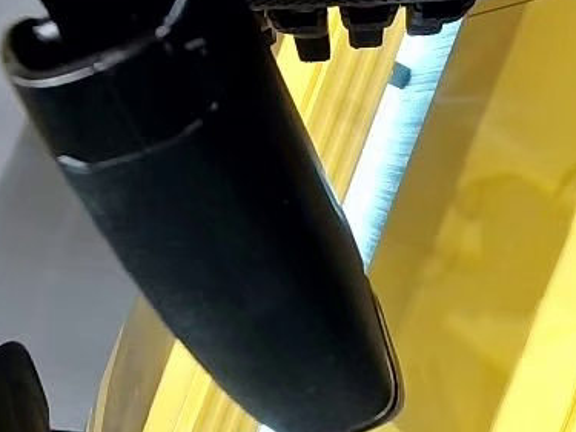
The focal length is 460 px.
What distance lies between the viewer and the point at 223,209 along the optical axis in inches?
2.23

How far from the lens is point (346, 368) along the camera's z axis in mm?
75

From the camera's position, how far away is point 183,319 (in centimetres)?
6.8

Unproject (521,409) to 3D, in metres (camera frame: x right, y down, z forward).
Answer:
(0.223, 0.184, 0.446)

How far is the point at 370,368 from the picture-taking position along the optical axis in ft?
0.263

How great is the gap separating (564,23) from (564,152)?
18.9cm

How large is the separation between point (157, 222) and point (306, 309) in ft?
0.078

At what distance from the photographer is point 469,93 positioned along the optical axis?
2.210ft

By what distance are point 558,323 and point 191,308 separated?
18.33 inches

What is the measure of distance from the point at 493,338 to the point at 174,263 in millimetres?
514

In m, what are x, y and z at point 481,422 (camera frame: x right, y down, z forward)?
(0.199, 0.210, 0.484)

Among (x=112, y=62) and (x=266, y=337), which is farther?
(x=266, y=337)

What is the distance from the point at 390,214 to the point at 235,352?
2.329ft

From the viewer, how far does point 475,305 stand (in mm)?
540

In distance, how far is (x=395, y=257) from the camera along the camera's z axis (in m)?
0.707

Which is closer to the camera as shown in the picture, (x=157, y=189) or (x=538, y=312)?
(x=157, y=189)

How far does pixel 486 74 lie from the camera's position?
0.653 meters

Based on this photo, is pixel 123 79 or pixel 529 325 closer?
pixel 123 79

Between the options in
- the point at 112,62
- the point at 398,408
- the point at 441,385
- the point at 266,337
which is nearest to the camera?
the point at 112,62

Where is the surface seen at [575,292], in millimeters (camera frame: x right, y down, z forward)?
(271, 72, 429)

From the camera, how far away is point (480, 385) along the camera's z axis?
0.500 metres

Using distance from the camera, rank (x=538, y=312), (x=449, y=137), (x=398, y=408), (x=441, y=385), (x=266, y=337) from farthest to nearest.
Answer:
(x=449, y=137) > (x=441, y=385) > (x=538, y=312) > (x=398, y=408) > (x=266, y=337)
